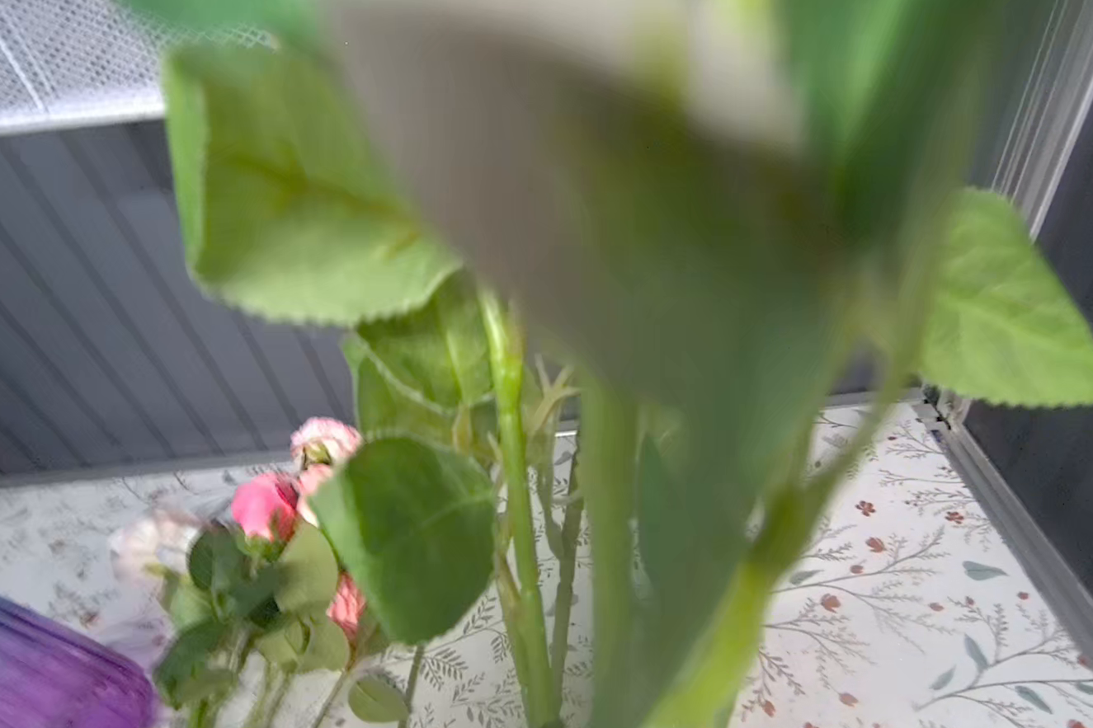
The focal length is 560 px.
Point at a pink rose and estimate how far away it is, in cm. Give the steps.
Location: (267, 500)
Opposite edges: (261, 538), (268, 473)
Size in pixels = √((268 − 261)² + (538 − 473)²) = 65 px
Real size ≈ 5.5 cm
Depth = focal length × real size ÷ size in pixels = 560 × 5.5 ÷ 65 = 47.4 cm
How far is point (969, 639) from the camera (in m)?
0.42
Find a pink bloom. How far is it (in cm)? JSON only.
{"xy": [322, 441], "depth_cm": 55.4}
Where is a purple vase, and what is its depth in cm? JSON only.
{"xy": [3, 699], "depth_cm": 34.4}
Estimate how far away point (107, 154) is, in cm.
47.7
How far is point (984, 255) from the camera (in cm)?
10.2
